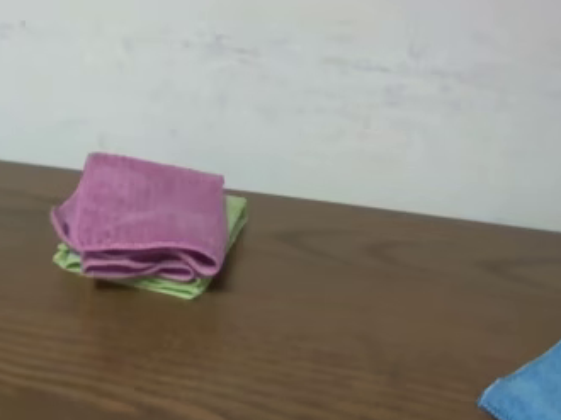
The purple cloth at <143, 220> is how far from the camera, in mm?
Approx. 423 millimetres
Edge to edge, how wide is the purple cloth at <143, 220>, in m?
Approx. 0.150 metres
